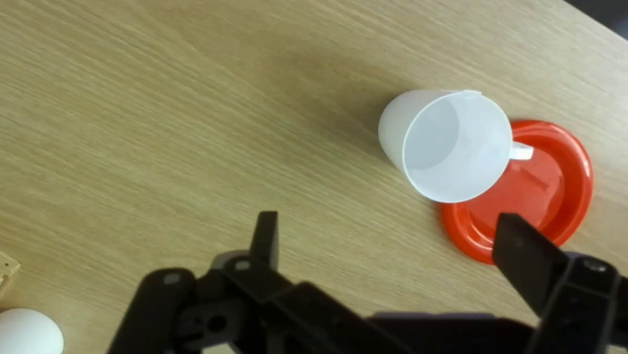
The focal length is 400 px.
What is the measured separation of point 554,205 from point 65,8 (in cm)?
43.6

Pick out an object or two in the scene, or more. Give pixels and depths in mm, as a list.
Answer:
- plate (579, 179): 346 mm
- mug (453, 147): 337 mm

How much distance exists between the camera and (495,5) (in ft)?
1.045

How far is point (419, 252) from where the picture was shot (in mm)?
376

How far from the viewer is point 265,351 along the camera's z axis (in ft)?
0.335

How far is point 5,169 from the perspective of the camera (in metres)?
0.330

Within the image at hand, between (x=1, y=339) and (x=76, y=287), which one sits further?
(x=76, y=287)

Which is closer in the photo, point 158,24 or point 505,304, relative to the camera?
point 158,24

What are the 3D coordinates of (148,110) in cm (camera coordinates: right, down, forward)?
(-13.5, -5.4, 32.5)

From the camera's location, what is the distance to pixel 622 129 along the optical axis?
0.354 metres

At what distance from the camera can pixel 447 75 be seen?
0.332 meters

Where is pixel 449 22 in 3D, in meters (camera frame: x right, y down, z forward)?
(0.109, -0.124, 0.320)

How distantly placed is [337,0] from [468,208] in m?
0.211

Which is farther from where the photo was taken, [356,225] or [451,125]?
[356,225]

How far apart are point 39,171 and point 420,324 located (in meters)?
0.350

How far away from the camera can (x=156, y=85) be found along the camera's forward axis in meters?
0.320

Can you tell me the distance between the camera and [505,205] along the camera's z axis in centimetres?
36.1

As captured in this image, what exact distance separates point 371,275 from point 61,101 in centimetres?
30.5
